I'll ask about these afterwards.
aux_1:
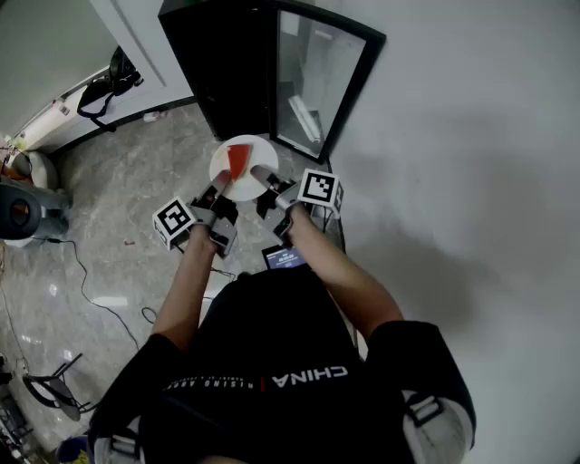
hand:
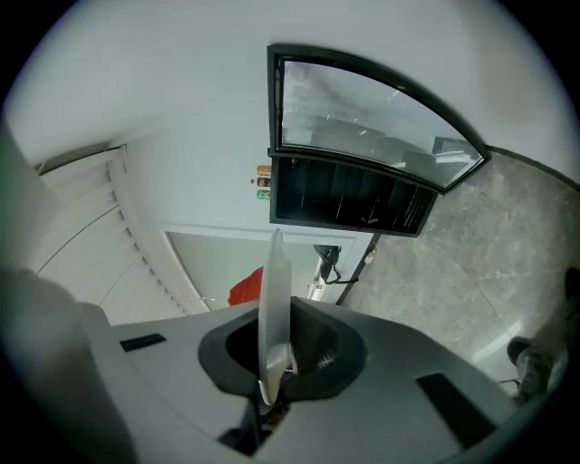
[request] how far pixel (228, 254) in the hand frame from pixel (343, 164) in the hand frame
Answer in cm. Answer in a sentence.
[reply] It's about 155.9 cm.
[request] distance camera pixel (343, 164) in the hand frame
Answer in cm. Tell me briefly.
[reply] About 53.4 cm from the camera.
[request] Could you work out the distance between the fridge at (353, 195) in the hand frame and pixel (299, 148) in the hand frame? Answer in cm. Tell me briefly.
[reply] Best guess: 62.4 cm.
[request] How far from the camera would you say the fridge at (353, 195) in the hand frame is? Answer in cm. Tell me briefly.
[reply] Somewhere near 94.4 cm.
